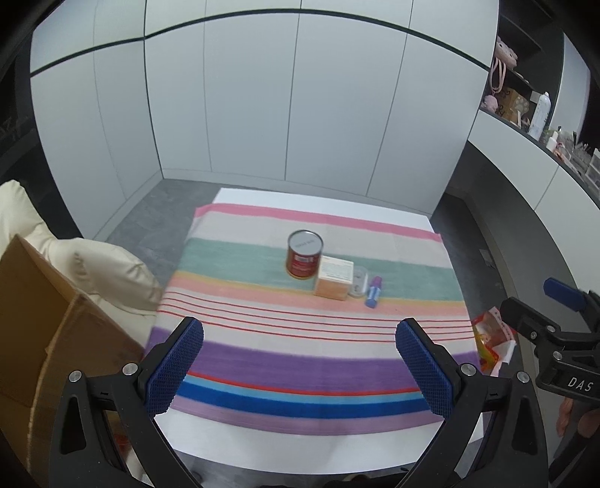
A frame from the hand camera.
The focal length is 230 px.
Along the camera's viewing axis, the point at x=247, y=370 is 10.8in out.
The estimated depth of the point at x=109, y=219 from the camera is 38.1in.
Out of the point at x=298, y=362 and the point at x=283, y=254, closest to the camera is the point at x=298, y=362.
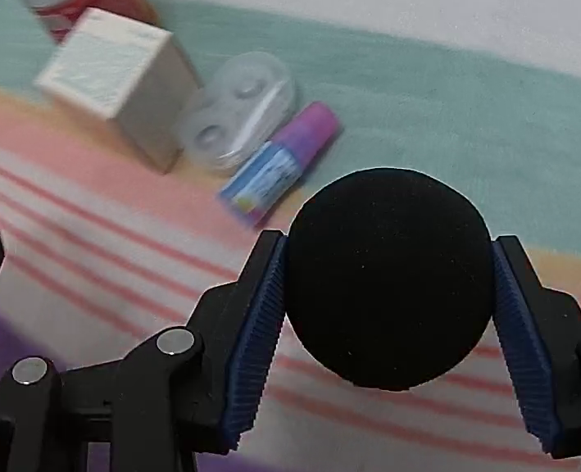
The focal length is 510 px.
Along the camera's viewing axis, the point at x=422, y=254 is 4.5in out.
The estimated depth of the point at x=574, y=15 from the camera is 8.1in.
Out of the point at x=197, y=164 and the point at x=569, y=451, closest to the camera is the point at x=569, y=451.
